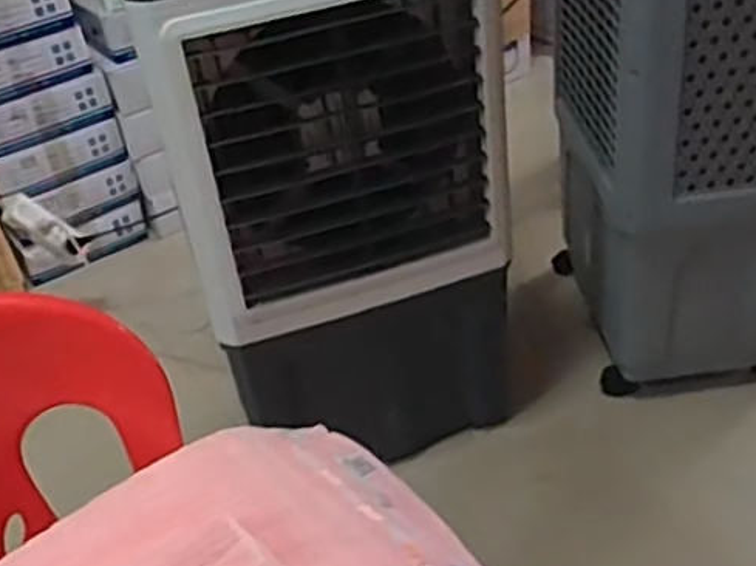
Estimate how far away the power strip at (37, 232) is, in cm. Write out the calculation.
Edge pixels: (0, 197), (79, 260)
Real size ~ 18.7 cm
Size in pixels = sqrt((79 - 0)**2 + (260 - 197)**2) = 101 px
Focal length ~ 900 px
Distance = focal length * real size / size in pixels = 900 * 18.7 / 101 = 166.6 cm
